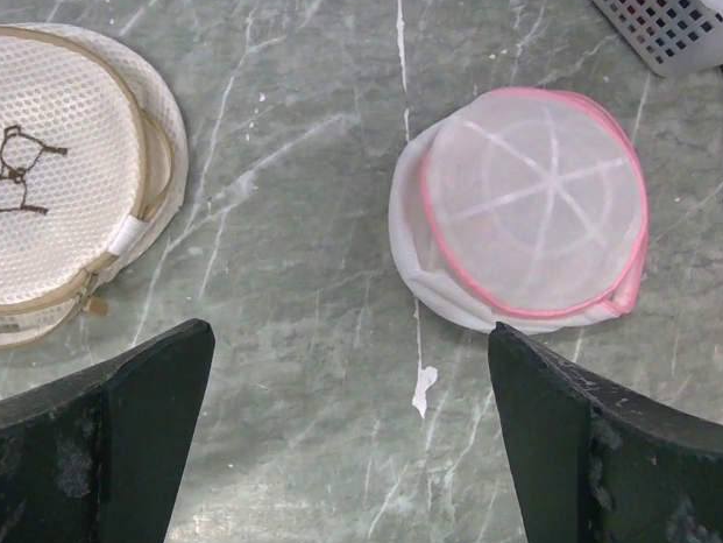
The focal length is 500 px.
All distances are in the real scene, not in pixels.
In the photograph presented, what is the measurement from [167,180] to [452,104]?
0.204 meters

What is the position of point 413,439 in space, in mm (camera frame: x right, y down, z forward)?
(35, 111, 329)

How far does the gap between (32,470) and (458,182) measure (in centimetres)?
26.2

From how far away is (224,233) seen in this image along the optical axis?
1.079 ft

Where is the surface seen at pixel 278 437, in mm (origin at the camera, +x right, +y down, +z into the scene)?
(-52, 105, 318)

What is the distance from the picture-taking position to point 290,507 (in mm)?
313

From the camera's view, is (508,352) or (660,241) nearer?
(508,352)

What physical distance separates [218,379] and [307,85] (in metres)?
0.206

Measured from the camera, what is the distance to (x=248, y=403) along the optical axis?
318mm

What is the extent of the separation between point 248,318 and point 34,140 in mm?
162

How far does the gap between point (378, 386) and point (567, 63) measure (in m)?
0.281

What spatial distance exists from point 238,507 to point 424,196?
0.222 metres

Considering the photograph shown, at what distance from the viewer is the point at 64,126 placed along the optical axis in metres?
0.293

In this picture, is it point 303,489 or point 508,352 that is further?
point 303,489

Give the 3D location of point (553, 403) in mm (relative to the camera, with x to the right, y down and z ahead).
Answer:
(37, 26, 96)

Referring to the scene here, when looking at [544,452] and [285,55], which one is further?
[285,55]

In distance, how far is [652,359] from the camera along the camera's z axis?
360 mm

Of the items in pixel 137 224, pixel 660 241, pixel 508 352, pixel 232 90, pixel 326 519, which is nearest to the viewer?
pixel 508 352

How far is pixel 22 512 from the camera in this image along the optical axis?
6.9cm

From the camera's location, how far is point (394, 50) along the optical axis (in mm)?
362

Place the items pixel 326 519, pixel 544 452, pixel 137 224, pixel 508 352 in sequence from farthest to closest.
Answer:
pixel 326 519, pixel 137 224, pixel 508 352, pixel 544 452

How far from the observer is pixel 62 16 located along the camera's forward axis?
332mm

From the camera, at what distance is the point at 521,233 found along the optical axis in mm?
301
